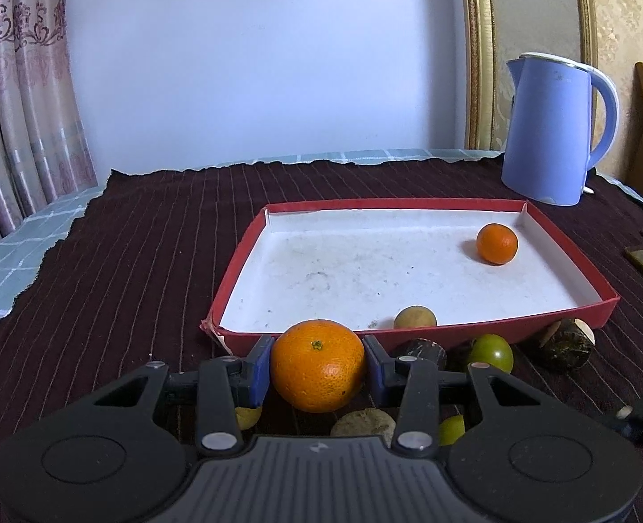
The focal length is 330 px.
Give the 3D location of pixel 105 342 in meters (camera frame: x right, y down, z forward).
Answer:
(-0.182, 0.068, 0.234)

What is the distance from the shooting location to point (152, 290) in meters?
0.294

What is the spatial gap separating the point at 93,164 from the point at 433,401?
4.080 feet

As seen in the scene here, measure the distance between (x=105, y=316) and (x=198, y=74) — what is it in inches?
30.79

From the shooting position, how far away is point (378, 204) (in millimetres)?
349

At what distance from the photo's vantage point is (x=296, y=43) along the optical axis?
0.725 meters

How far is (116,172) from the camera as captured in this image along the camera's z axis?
0.620 meters

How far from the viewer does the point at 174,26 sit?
2.275 ft

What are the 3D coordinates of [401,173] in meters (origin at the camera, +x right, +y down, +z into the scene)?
(0.131, -0.145, 0.526)

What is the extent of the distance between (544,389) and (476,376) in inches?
5.81

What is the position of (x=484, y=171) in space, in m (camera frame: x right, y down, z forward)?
(0.289, -0.159, 0.528)

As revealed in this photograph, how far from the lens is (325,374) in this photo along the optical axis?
119 mm

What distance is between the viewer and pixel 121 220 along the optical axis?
1.460ft

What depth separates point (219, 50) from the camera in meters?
0.738

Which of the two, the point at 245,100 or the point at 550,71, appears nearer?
the point at 550,71

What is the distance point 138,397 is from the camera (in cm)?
7.8

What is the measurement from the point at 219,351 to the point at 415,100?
81.2 centimetres

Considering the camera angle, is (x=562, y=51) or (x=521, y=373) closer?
(x=521, y=373)

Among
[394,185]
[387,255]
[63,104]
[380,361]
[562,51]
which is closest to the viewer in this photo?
[380,361]

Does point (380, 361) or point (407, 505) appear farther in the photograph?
point (380, 361)

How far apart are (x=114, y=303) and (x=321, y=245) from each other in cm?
21.8

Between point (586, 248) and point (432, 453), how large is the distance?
393 mm

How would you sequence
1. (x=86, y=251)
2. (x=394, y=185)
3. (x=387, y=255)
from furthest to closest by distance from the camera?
(x=394, y=185)
(x=86, y=251)
(x=387, y=255)
